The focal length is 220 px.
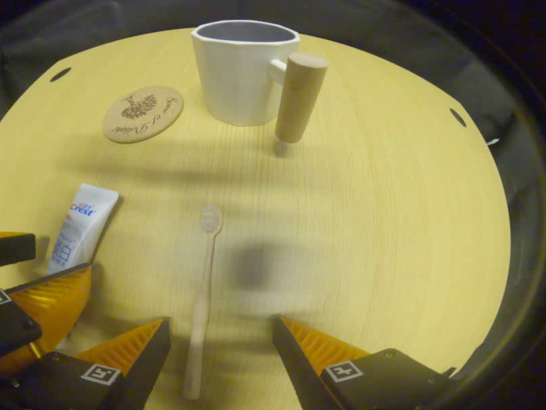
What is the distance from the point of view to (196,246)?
0.503 feet

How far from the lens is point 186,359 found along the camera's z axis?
12.1 centimetres

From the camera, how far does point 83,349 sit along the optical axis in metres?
0.100

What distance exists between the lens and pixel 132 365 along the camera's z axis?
0.058 metres

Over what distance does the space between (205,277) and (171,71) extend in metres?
0.279

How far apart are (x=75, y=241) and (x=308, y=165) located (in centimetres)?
20.9

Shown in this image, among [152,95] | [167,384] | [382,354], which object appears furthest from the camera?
[152,95]

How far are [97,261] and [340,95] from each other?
327 millimetres

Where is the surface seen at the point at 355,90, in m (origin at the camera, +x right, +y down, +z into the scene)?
(0.118, -0.170, 0.238)

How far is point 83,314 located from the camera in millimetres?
114

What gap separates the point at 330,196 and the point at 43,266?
11.69 inches

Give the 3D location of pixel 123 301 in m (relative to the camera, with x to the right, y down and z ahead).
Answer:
(-0.117, 0.087, 0.128)

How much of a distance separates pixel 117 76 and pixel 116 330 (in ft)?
1.188

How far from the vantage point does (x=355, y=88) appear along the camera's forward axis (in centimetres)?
24.0

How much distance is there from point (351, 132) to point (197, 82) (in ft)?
0.599

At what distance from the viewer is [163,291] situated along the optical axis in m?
0.137

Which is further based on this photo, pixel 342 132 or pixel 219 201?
pixel 342 132

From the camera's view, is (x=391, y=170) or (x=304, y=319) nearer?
(x=304, y=319)

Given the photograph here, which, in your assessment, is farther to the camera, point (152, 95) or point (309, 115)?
point (152, 95)

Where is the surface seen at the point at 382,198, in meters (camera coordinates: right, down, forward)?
(0.106, -0.009, 0.191)

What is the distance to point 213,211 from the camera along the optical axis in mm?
164

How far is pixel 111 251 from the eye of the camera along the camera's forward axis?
0.140 metres

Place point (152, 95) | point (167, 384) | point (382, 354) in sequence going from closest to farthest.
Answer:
point (382, 354)
point (167, 384)
point (152, 95)
